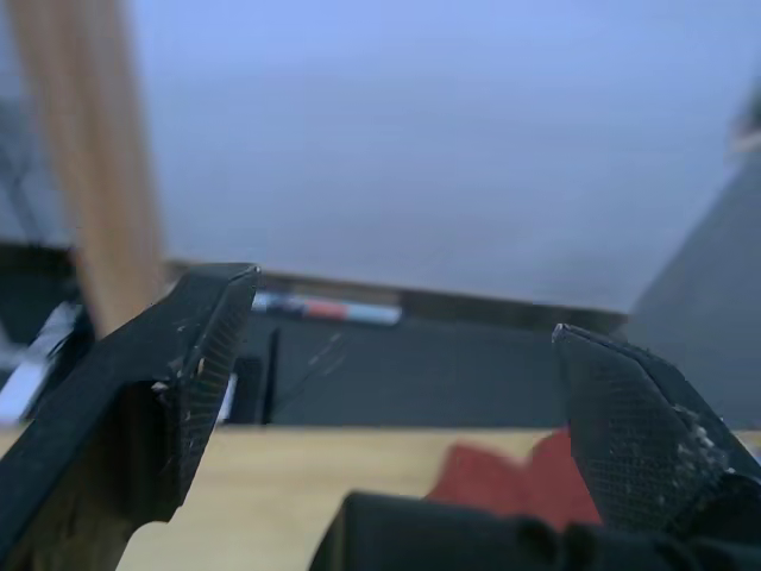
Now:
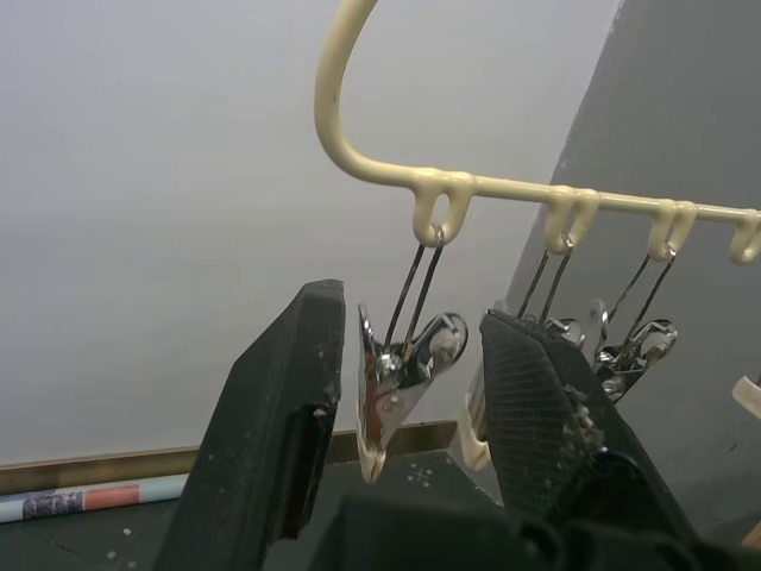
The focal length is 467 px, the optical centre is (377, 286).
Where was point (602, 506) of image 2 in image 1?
on the gripper
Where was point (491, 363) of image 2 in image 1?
on the gripper
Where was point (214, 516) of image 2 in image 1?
on the gripper
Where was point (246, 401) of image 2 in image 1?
on the gripper
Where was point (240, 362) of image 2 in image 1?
on the gripper
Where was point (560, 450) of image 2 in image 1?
on the gripper
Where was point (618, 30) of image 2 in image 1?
out of view
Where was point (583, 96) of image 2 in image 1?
out of view
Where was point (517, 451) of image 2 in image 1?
on the gripper
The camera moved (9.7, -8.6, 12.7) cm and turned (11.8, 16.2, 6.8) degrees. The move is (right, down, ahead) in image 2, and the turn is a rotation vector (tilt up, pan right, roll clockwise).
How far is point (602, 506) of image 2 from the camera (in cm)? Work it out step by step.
In image 1: it moves with the camera, so can't triangulate
Depth ≈ 6.2 cm
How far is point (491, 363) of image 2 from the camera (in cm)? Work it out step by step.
In image 1: it moves with the camera, so can't triangulate
Depth ≈ 9.9 cm
